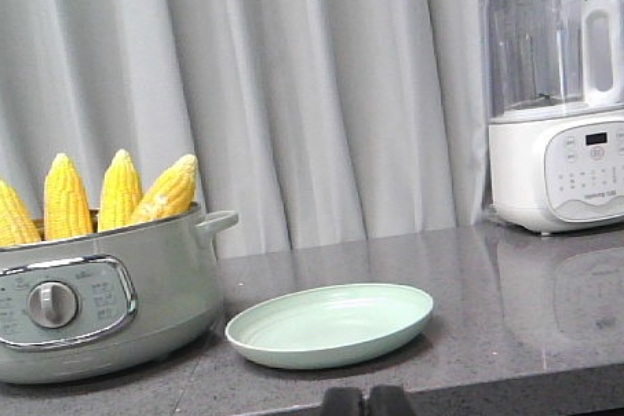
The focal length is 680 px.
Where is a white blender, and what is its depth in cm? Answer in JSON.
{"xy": [566, 102], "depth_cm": 97.1}
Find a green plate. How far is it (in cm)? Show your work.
Pixel: (328, 324)
Opposite edges: (226, 340), (431, 314)
Size in pixels = √((431 − 226)² + (340 − 314)²) = 207 px
Actual size ≈ 18.8 cm
Distance = focal length × actual size / size in pixels = 680 × 18.8 / 207 = 61.8 cm
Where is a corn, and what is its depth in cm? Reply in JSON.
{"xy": [79, 194], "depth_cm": 75.9}
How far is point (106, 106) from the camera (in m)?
1.083
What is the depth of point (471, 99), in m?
1.103
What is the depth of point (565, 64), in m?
0.978
